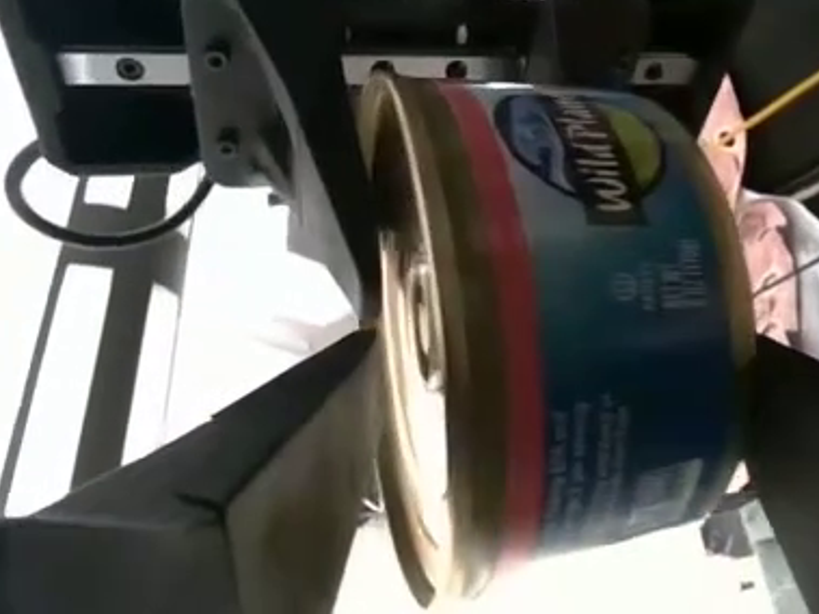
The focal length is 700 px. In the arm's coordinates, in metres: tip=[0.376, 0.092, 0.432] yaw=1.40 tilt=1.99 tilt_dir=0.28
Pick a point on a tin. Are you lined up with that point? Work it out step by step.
Tin: pixel (567, 303)
Going straight down, the gripper lands at: (690, 303)
Error right in the image ≈ -0.017 m
Error up in the image ≈ 0.003 m
Image right, in the arm's axes = (cos(yaw), sin(yaw)) = (cos(1.40), sin(1.40)) = (0.170, 0.985)
Image up, in the arm's axes = (-sin(yaw), cos(yaw)) = (-0.985, 0.170)
Move = error right × image right + error up × image up = -0.017 × (0.170, 0.985) + 0.003 × (-0.985, 0.170) = (-0.006, -0.016) m
Goal = tip + move = (0.376, 0.092) + (-0.006, -0.016) = (0.370, 0.076) m
Length of the move = √((-0.006)² + (-0.016)²) = 0.017 m
Lined up (within 0.02 m)? 0.017 < 0.02, so yes
